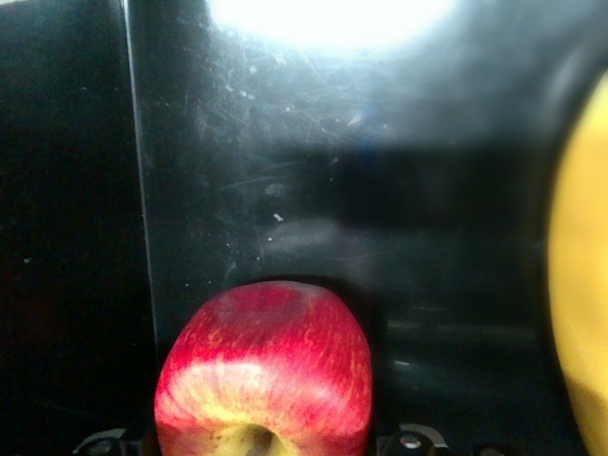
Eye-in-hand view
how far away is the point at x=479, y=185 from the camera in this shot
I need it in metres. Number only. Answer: 0.147
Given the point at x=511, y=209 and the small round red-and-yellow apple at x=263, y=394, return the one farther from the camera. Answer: point at x=511, y=209
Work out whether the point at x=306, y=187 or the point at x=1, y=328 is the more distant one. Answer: point at x=306, y=187
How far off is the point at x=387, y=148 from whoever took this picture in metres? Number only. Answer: 0.148
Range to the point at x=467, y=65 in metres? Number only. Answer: 0.136
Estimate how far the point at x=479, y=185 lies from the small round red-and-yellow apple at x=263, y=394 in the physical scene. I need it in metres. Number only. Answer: 0.097
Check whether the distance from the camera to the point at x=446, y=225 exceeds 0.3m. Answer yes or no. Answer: No
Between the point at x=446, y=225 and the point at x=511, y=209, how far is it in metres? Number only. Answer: 0.022
